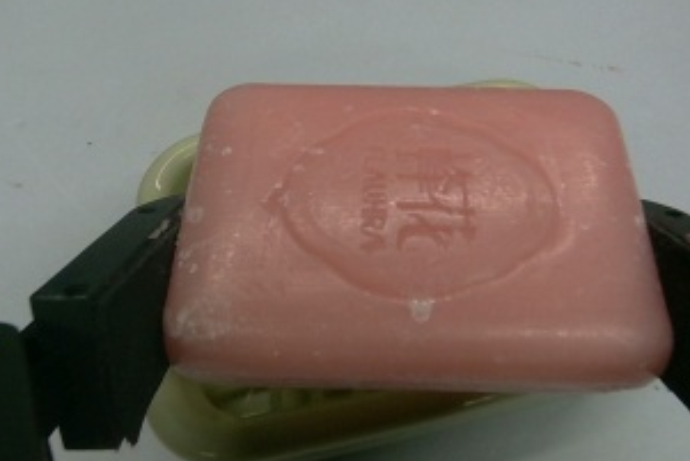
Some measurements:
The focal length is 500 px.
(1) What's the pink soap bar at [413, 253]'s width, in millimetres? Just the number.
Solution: 49
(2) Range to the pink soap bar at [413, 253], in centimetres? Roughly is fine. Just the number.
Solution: 7
